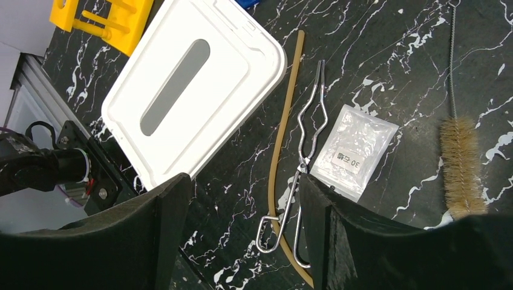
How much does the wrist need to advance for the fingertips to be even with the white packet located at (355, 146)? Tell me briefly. About 9.6 cm, forward only.
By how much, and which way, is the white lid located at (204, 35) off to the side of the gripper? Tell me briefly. Maybe 5.9 cm left.
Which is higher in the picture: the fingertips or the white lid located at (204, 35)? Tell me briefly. In the picture, the white lid located at (204, 35) appears higher than the fingertips.
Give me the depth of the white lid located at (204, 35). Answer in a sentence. It's about 34.8 cm away.
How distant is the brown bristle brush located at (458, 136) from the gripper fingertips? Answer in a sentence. Distance is 20.3 cm.
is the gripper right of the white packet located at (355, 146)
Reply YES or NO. NO
